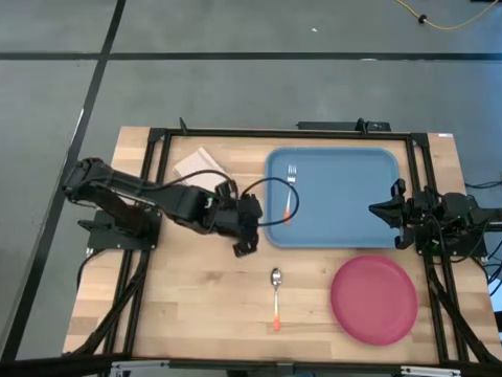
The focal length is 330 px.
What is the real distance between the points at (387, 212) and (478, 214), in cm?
24.2
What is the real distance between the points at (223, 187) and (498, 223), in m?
0.72
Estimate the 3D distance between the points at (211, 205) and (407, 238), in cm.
46.7
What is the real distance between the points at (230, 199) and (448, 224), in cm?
55.4
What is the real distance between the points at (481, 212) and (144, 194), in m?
0.82
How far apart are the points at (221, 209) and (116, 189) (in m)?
0.20
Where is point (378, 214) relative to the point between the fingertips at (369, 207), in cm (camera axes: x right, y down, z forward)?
2.1, 1.6, -0.4
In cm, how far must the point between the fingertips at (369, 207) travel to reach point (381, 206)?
3.0
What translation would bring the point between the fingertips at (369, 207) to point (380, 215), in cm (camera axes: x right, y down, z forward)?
2.6, 1.9, -0.4
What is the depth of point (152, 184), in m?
0.64
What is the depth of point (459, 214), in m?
0.77
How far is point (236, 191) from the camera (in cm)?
78.9
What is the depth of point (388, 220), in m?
0.86
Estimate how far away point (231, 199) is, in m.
0.80
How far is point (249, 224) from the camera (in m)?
0.66
